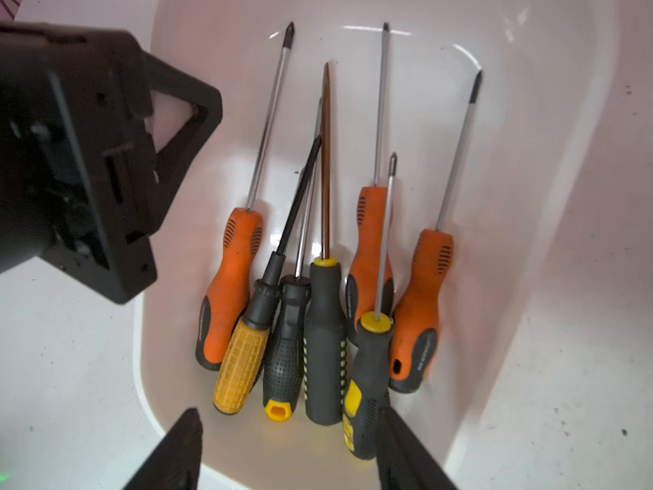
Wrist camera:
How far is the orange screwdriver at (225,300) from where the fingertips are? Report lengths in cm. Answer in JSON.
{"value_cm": 11.2}
